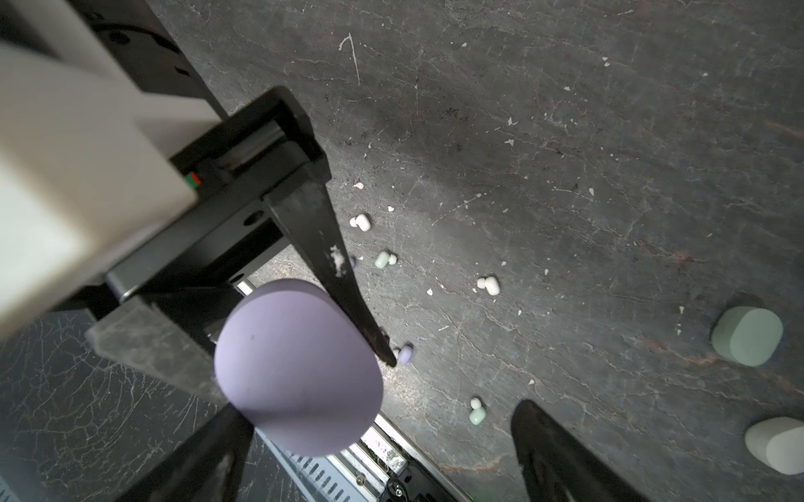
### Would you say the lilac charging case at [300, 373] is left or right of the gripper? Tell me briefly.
Left, I think.

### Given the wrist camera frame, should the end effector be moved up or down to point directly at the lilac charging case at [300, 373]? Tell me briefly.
Up, as the camera sees it.

